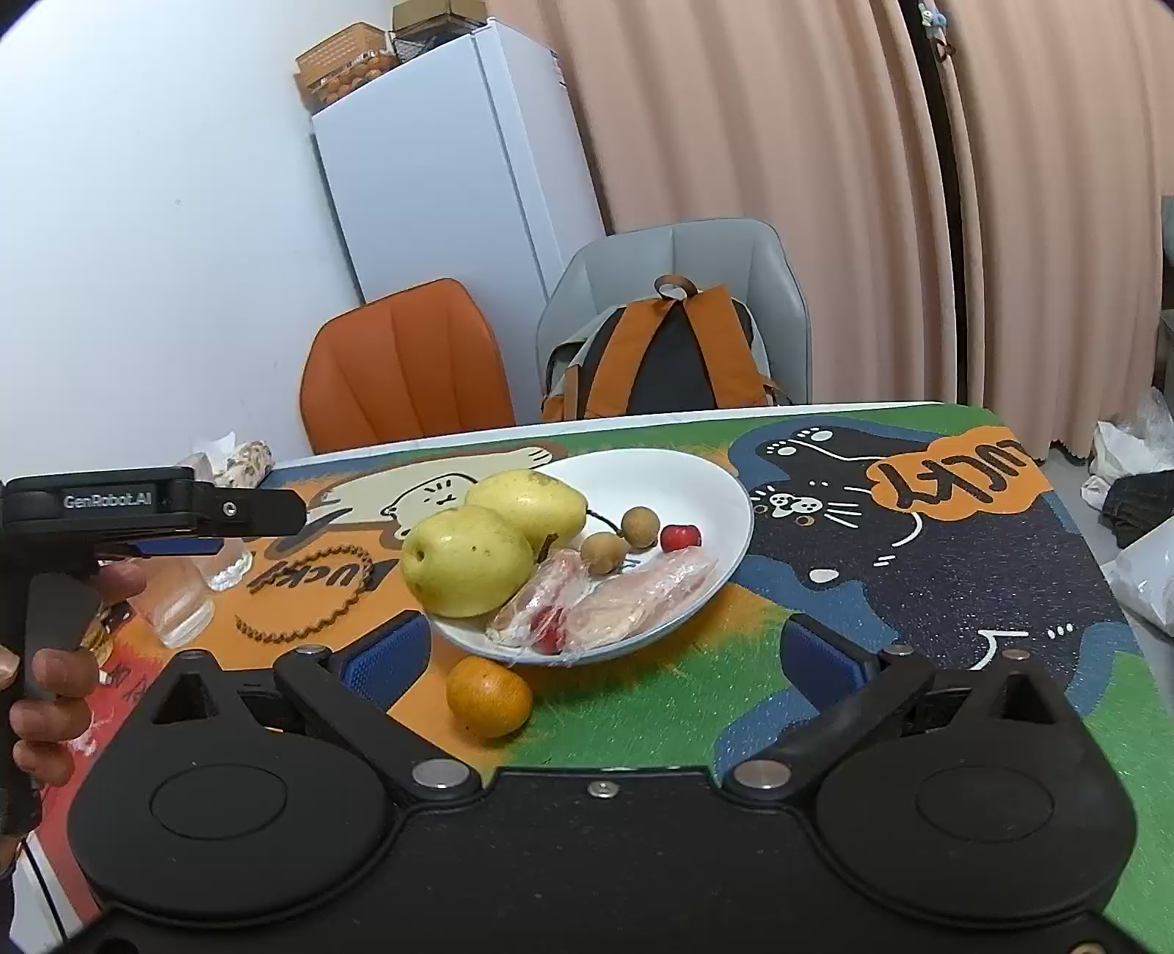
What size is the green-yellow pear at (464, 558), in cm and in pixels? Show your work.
Physical size ≈ 6.0 cm
Edges: (441, 511), (490, 610)
Size in pixels = √((490 - 441)² + (610 - 511)²) = 110 px
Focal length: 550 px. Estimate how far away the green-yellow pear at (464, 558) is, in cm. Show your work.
Depth = focal length × physical size / size in pixels = 550 × 6.0 / 110 = 30.0 cm
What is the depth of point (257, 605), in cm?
41.6
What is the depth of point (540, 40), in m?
1.184
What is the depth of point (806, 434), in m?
0.456
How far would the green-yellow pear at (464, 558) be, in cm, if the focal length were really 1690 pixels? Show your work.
Depth = focal length × physical size / size in pixels = 1690 × 6.0 / 110 = 92.2 cm
